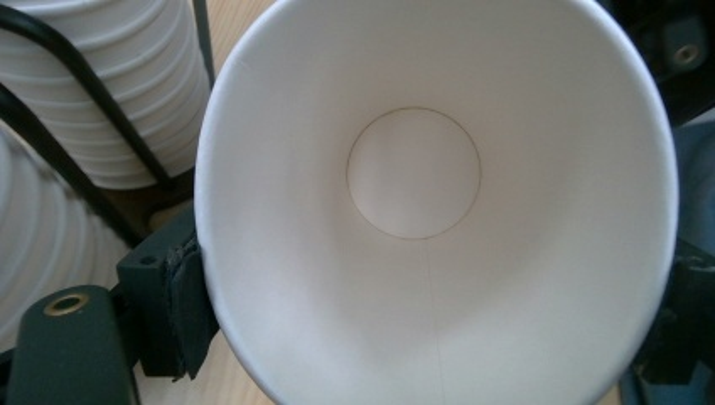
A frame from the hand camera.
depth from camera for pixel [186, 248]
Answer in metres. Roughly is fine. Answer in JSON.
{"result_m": 0.06}
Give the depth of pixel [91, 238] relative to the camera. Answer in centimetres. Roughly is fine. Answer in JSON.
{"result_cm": 14}
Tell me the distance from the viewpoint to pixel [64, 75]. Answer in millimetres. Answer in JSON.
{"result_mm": 124}
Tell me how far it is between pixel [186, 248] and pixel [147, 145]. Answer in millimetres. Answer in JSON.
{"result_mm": 135}
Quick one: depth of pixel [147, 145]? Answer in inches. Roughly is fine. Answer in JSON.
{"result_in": 7}
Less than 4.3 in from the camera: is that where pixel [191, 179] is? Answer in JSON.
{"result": false}
